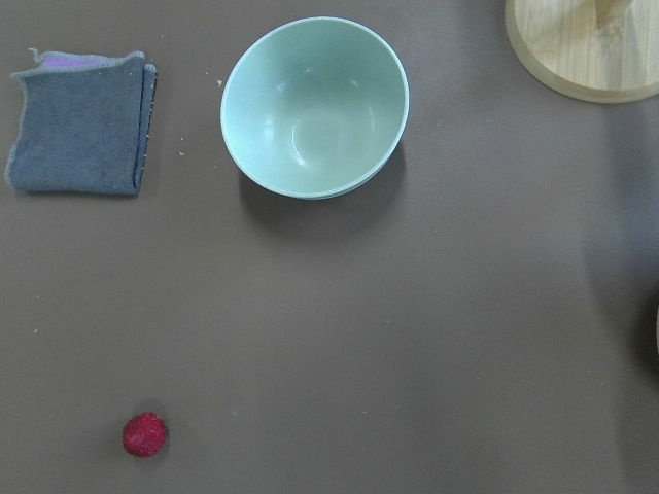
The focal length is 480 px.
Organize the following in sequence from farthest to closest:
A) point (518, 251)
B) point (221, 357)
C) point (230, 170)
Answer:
point (230, 170), point (221, 357), point (518, 251)

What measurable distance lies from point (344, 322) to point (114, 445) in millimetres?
208

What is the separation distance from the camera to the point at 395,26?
0.393 m

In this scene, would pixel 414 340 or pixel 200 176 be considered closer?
pixel 414 340

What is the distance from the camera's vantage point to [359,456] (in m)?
0.344

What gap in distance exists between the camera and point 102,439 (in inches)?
14.93

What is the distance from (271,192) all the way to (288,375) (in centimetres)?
14.5

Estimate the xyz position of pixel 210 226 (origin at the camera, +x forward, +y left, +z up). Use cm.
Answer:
(39.3, 9.9, 1.5)

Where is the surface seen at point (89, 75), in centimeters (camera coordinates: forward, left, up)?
(42.6, 21.7, 15.3)

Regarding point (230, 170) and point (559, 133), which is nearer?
point (559, 133)

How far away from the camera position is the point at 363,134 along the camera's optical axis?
370mm

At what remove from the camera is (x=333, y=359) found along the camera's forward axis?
0.358m

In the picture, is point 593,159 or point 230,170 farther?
point 230,170

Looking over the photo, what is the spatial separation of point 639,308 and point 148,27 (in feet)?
1.519

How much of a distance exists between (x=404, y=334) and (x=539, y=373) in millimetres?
96

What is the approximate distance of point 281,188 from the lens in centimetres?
32.8

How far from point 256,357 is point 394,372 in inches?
4.18

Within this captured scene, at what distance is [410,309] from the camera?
1.163 feet

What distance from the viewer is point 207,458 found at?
0.363 metres

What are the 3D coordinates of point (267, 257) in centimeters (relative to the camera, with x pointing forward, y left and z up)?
(38.0, 5.1, -1.0)

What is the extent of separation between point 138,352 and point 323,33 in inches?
11.33

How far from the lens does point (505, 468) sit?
326 mm

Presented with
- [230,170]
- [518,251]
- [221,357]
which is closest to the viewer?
[518,251]
